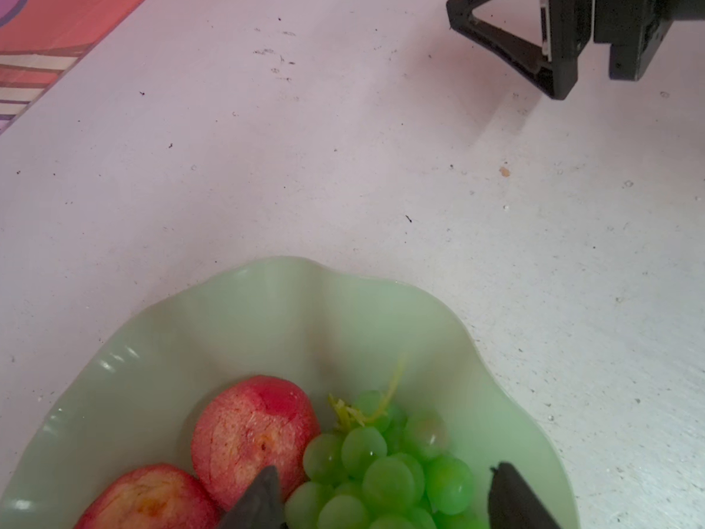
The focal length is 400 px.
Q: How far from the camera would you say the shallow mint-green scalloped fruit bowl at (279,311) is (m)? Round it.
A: 0.20 m
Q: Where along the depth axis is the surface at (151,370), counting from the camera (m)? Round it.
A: 0.20 m
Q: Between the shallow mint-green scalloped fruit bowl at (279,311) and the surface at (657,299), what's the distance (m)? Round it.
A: 0.21 m
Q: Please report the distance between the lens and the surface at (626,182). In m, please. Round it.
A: 0.24 m
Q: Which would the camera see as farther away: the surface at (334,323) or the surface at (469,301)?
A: The surface at (469,301)
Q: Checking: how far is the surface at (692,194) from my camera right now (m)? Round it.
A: 0.23 m
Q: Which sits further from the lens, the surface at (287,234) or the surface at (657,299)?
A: The surface at (287,234)
